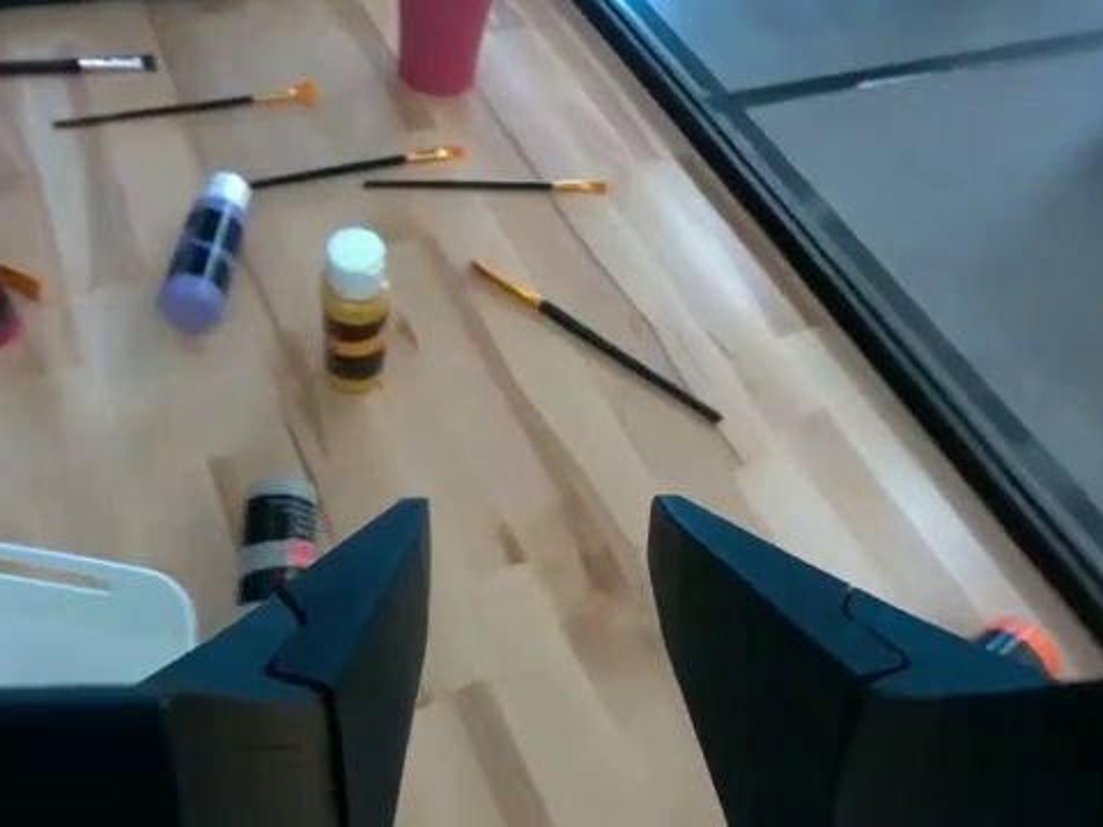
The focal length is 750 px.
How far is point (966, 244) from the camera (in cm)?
188.1
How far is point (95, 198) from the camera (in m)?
0.462
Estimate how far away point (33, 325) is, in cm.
40.8
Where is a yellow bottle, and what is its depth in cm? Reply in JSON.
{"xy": [355, 286], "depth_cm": 34.5}
